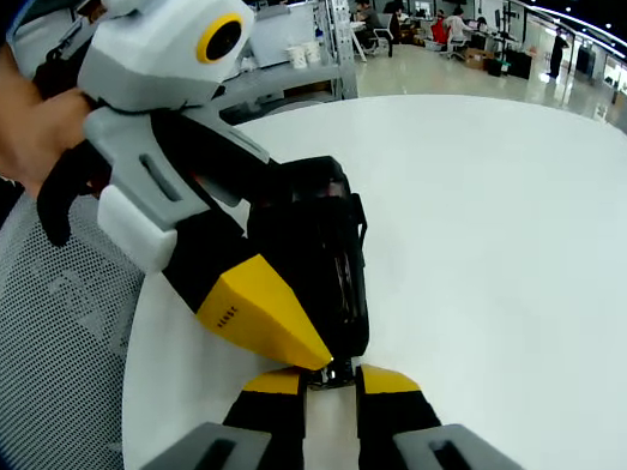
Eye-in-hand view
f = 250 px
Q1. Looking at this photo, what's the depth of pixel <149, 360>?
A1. Approx. 5.9 inches

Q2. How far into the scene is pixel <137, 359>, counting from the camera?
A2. Approx. 5.9 inches

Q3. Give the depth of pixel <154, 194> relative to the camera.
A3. Approx. 2.9 inches

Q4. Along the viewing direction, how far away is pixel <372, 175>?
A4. Approx. 9.0 inches

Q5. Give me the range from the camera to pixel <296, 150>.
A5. Approx. 11.2 inches

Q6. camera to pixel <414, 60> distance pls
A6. Approx. 120.4 inches

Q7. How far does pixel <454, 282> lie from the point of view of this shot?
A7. Approx. 5.7 inches

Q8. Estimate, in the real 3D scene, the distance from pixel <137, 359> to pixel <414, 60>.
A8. Approx. 173.5 inches

